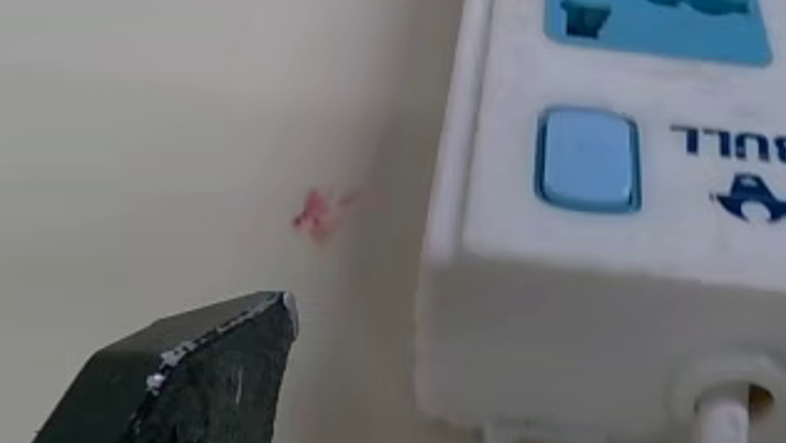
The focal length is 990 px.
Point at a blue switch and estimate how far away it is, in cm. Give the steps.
Position in the image: (588, 158)
Endpoints: (536, 160), (638, 160)
Span in the image = 638 − 536 = 102 px
Actual span ≈ 1.2 cm
Depth = focal length × actual span ÷ span in the image = 990 × 1.2 ÷ 102 = 11.6 cm
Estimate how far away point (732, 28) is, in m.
0.14
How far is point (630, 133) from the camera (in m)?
0.12
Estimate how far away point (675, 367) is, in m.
0.12
